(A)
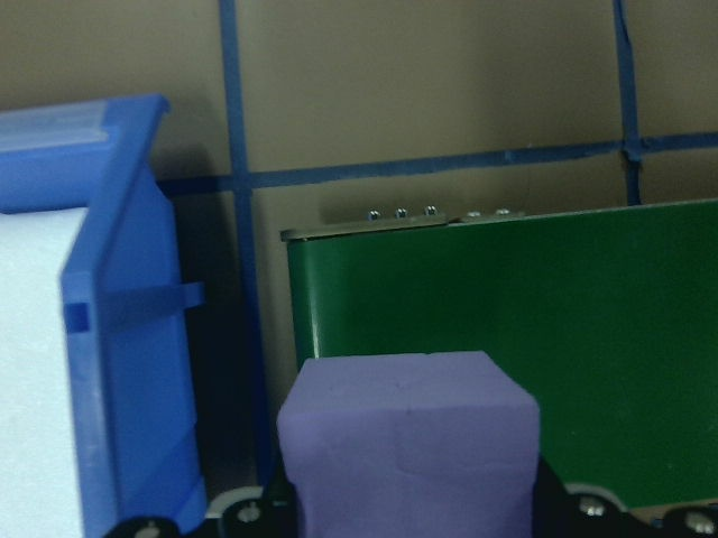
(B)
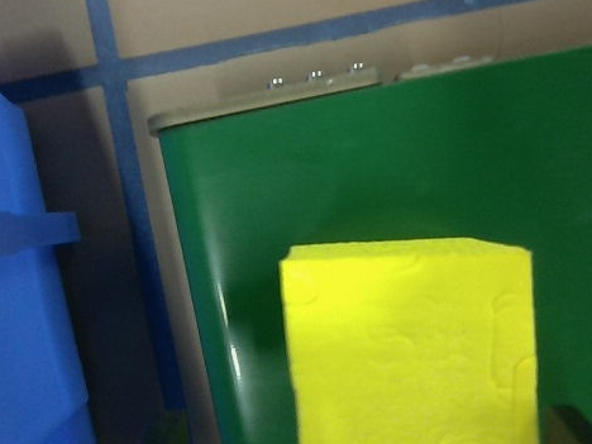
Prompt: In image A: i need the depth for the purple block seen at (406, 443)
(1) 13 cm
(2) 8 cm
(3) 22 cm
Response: (1)

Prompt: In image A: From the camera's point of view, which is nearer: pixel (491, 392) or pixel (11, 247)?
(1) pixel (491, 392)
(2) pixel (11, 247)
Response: (1)

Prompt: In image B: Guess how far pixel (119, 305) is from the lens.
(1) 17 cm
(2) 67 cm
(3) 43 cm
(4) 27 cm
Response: (4)

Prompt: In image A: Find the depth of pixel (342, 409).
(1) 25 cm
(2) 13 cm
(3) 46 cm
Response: (2)

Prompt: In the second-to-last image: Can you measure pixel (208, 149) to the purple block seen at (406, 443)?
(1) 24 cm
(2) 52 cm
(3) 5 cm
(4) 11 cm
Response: (1)

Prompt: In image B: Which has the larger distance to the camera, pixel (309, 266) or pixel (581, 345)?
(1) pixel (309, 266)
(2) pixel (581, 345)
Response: (2)

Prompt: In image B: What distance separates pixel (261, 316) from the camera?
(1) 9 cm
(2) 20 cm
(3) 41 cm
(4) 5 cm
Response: (2)

